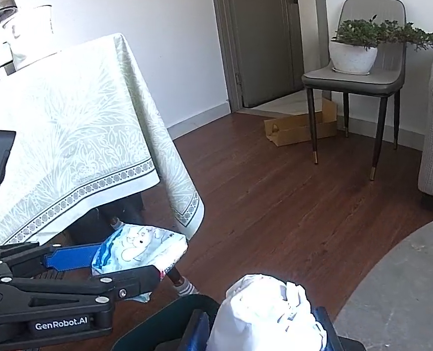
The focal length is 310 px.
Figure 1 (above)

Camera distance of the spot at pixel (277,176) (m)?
1.38
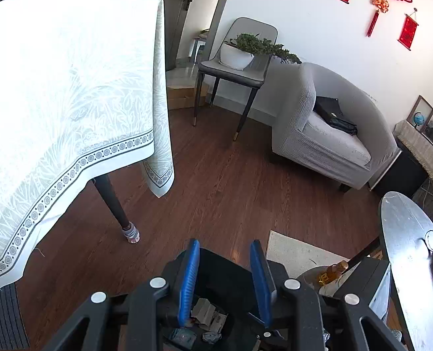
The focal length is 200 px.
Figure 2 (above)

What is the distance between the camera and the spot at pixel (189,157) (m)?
1.10
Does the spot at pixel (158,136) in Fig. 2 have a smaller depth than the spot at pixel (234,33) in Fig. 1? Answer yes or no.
yes
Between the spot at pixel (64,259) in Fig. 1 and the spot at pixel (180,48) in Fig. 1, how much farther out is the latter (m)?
1.75
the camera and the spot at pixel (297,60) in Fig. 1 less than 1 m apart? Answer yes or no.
no
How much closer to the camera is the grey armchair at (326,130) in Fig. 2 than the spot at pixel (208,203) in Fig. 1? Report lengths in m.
0.30
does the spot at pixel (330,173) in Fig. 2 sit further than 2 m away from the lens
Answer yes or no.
no
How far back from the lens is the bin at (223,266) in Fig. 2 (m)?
0.42
